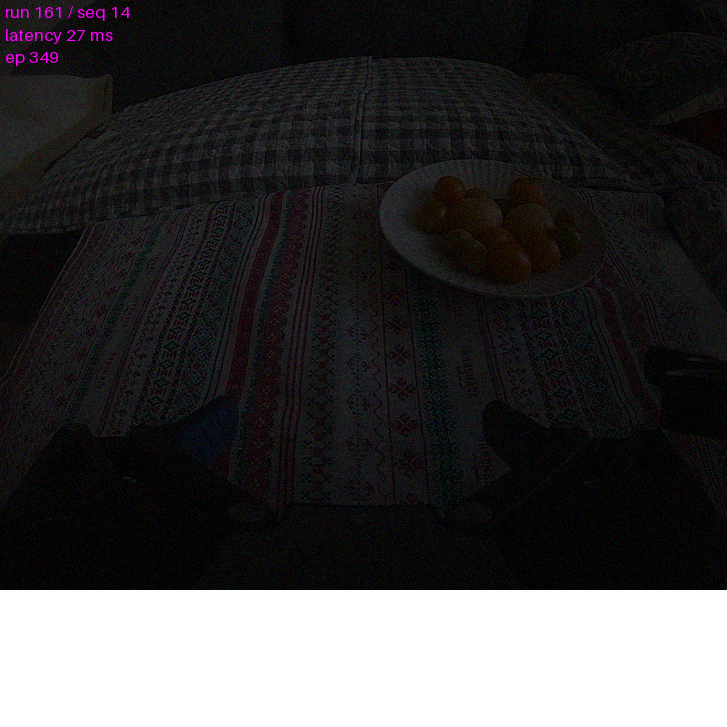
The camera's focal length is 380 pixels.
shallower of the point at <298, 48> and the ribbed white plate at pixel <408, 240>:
ribbed white plate at pixel <408, 240>
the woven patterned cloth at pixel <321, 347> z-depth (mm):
280
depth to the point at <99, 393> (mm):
266
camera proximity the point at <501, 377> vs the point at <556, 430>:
point at <556, 430>
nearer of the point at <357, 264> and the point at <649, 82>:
point at <357, 264>
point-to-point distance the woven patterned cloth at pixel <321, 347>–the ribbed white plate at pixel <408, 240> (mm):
118
